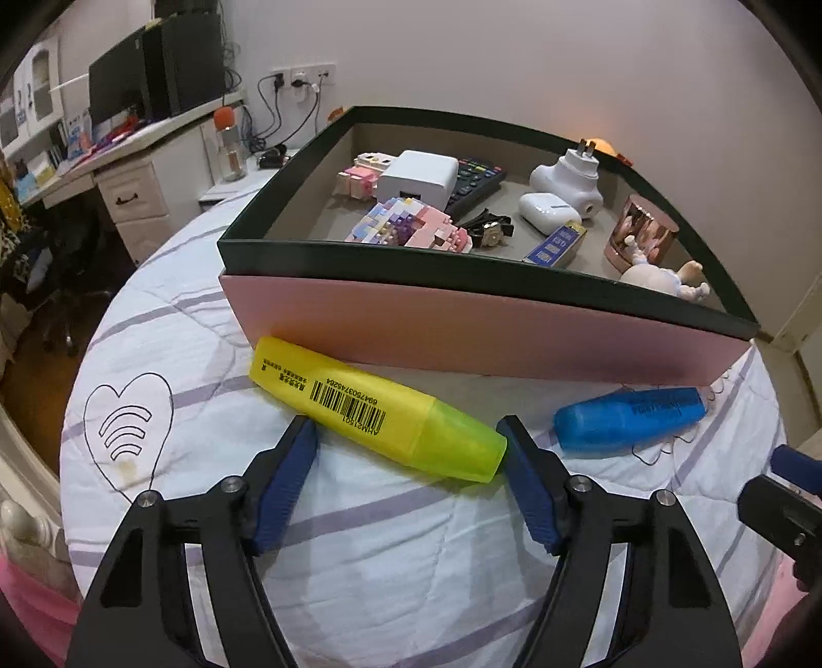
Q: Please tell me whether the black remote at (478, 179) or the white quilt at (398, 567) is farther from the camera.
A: the black remote
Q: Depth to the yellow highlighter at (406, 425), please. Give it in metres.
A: 0.10m
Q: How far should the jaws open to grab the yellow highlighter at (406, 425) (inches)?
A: 1in
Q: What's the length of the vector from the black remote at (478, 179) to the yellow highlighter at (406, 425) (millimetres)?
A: 202mm
